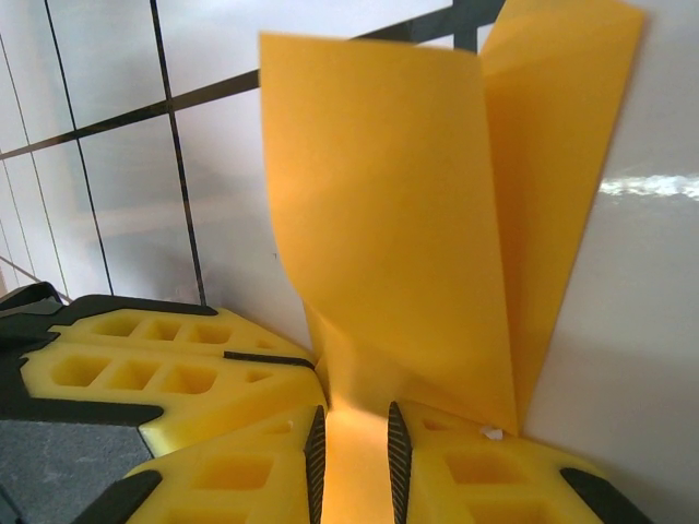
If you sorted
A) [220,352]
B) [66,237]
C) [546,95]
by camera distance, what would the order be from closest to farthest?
[546,95]
[220,352]
[66,237]

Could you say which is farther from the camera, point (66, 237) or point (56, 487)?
point (66, 237)

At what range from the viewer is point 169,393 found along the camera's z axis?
88 millimetres

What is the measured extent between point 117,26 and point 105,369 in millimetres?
117

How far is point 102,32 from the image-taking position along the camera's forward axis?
0.153 meters

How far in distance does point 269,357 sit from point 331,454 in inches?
1.24

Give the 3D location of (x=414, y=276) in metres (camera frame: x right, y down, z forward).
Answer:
(0.012, 0.002, 0.077)

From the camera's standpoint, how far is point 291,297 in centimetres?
11.1

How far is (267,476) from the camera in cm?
6.4

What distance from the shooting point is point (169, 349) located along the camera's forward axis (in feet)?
0.343

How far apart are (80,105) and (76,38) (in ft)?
0.089

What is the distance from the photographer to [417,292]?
0.254 feet

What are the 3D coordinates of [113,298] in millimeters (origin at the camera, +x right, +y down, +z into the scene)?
(-68, 9, 124)

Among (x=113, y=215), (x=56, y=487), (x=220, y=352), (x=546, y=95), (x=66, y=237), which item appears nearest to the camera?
(x=546, y=95)

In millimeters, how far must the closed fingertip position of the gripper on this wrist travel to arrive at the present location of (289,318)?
34

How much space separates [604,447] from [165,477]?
65mm

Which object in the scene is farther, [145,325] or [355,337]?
[145,325]

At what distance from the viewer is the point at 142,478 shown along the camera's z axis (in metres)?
0.061

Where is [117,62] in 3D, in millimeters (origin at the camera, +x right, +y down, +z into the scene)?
(-81, -72, 150)

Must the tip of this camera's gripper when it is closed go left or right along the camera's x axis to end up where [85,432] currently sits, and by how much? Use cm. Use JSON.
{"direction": "left", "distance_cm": 5.0}

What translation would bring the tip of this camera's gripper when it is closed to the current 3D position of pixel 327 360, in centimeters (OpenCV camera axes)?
(-0.7, -1.2, 1.0)

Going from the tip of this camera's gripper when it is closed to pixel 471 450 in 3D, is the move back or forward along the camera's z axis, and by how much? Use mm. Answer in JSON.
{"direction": "back", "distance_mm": 24}

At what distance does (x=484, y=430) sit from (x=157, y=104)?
13.2cm

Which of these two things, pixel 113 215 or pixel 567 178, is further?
pixel 113 215

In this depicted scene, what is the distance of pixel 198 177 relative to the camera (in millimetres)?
130

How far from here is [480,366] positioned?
75 mm

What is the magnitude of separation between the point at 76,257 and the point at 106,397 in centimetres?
20.1
